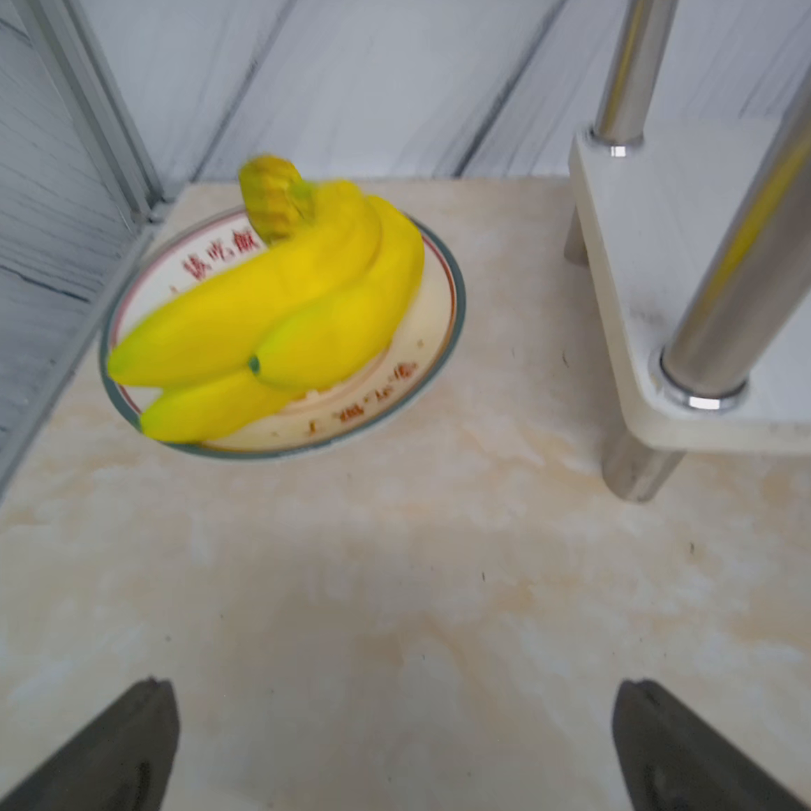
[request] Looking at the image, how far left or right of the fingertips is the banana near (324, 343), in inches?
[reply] 0.9 in to the left.
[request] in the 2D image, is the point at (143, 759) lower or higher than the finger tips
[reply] Lower.
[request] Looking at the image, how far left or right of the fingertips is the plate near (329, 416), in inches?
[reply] 0.9 in to the left.
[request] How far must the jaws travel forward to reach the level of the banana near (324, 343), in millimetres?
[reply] 125 mm.
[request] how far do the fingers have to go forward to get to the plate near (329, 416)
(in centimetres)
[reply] 14.1 cm.
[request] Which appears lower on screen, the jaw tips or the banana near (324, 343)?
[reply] The jaw tips.
